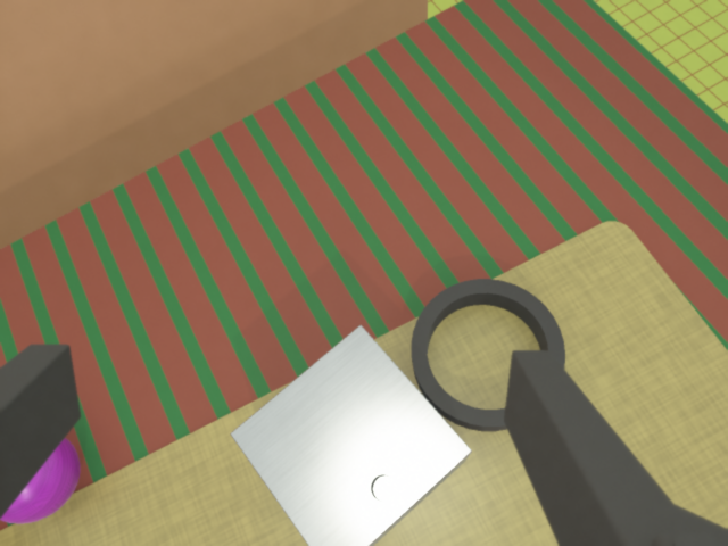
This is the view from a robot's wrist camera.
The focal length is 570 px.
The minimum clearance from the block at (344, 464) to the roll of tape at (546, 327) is 7 millimeters.
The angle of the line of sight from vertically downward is 23 degrees.
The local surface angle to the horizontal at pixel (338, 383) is 0 degrees.
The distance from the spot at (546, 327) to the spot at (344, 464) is 157 millimeters.
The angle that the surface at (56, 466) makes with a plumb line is 26 degrees.
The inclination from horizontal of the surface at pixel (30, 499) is 51 degrees.
